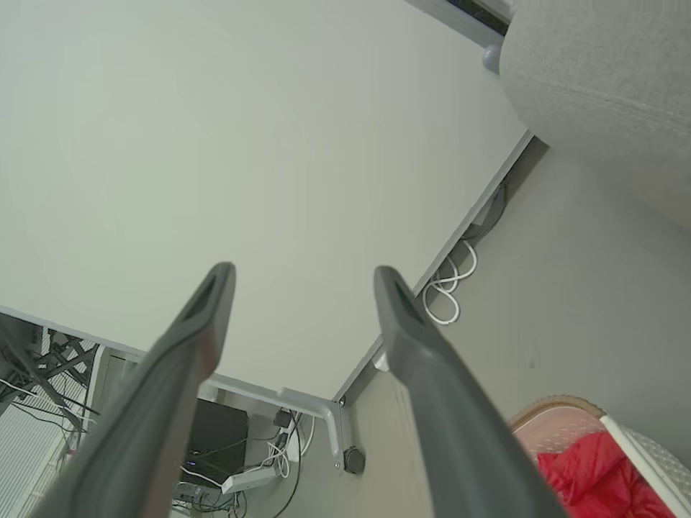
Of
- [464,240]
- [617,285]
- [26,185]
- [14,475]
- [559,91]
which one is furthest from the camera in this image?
[14,475]

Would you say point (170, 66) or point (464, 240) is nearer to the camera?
point (170, 66)

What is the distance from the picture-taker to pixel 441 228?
2.691ft

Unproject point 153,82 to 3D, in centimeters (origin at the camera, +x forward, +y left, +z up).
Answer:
(59.1, 34.4, 31.9)

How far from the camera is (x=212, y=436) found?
2.06 meters

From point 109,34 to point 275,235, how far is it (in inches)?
18.58

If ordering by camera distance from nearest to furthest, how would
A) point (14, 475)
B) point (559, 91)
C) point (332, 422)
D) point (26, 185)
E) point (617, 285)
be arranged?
point (559, 91) < point (617, 285) < point (26, 185) < point (332, 422) < point (14, 475)

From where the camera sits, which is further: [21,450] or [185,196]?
[21,450]

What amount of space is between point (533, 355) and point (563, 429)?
216mm

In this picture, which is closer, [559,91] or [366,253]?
[559,91]

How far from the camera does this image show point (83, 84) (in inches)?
22.58

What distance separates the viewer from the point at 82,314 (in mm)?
816

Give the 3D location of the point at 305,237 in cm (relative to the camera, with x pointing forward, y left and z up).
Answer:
(78.8, 9.2, 4.9)

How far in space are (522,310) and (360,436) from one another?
1.960 feet

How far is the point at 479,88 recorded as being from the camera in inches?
26.78

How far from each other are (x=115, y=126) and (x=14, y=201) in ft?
0.98

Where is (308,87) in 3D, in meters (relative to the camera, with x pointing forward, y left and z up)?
(0.636, 0.069, 0.314)

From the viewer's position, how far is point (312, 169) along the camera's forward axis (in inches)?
28.07

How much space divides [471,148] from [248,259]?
1.744 ft

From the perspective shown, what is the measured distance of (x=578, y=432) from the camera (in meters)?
0.43

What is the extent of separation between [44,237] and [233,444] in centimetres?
182.9

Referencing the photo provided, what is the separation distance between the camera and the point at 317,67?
621 millimetres

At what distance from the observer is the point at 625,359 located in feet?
1.66
